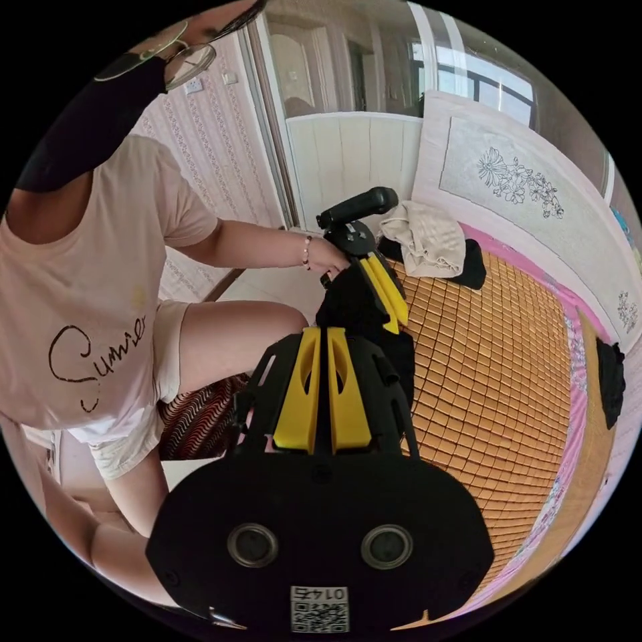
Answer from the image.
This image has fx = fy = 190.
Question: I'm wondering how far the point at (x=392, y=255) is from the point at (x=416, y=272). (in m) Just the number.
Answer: 0.116

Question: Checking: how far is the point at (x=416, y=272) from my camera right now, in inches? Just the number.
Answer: 21.7

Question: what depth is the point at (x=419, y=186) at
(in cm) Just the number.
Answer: 71.7

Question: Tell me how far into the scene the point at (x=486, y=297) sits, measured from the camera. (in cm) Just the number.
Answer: 47.9

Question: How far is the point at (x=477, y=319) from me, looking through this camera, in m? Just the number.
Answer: 0.446

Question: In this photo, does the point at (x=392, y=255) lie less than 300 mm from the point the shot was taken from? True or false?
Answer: False.

